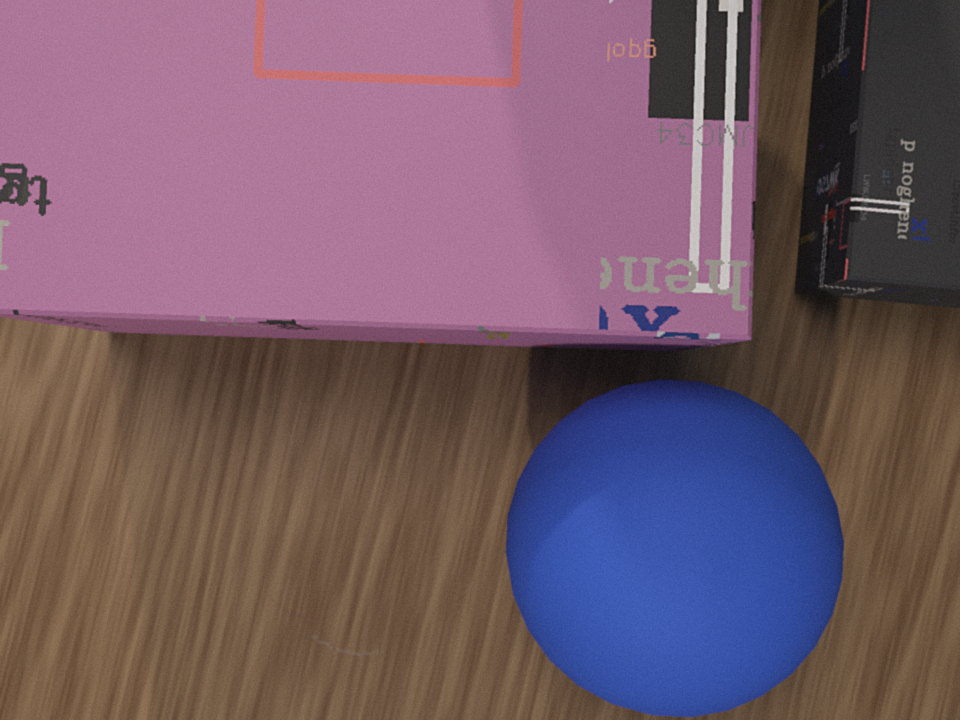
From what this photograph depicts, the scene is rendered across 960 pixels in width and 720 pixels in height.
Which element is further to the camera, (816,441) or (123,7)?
(816,441)

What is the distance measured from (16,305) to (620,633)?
118 mm

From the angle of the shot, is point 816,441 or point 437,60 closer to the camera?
point 437,60

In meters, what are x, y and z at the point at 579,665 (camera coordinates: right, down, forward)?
(0.019, 0.057, 0.227)

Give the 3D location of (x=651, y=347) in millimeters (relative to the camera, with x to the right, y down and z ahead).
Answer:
(36, -3, 257)

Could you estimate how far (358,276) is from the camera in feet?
0.664

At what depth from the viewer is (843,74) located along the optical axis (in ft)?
0.836

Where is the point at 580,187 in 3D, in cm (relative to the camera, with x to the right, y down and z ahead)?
(1.7, -2.9, 20.3)

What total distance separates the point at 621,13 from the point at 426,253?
0.170 feet

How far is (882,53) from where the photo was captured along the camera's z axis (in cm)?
24.2

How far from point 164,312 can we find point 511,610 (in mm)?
116

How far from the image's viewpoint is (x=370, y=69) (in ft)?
0.666

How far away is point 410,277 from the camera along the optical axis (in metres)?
0.202

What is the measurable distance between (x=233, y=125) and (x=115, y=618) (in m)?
0.130

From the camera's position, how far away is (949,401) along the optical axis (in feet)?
0.917

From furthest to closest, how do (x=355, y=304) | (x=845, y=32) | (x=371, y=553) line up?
(x=371, y=553), (x=845, y=32), (x=355, y=304)

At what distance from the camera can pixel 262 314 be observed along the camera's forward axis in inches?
7.96

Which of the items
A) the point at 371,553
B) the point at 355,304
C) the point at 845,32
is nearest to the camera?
the point at 355,304

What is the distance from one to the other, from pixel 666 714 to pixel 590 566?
0.122ft

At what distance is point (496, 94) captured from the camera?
0.666 feet

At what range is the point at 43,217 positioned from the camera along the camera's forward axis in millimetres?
202

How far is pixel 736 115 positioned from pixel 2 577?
0.191 m

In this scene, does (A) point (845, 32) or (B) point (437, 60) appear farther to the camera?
(A) point (845, 32)
